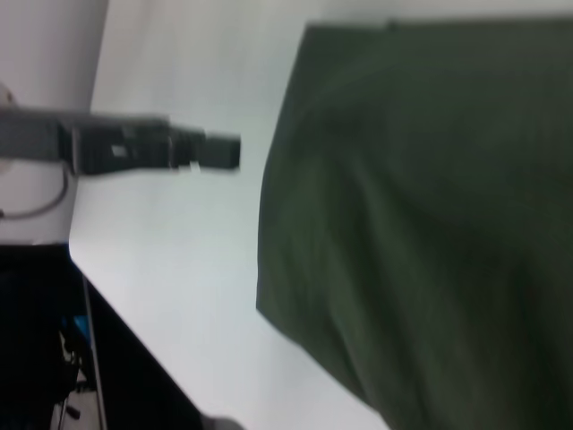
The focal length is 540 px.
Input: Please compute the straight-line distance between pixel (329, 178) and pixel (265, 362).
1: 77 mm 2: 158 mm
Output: 2
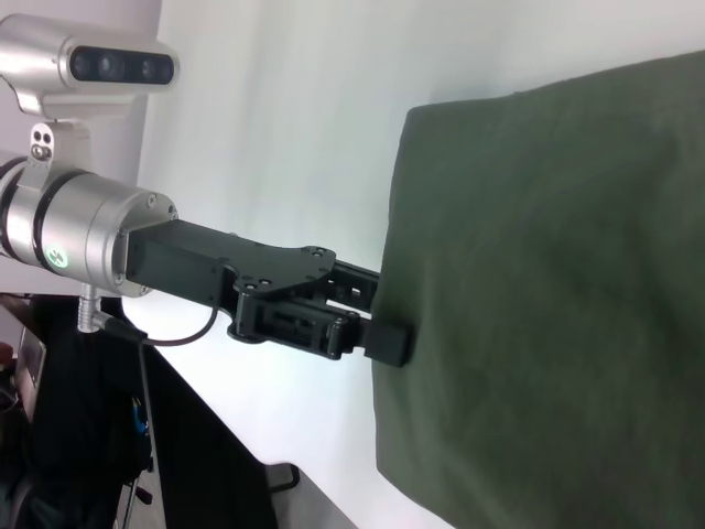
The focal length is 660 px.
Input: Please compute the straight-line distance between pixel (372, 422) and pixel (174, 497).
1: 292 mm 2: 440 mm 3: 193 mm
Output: 2
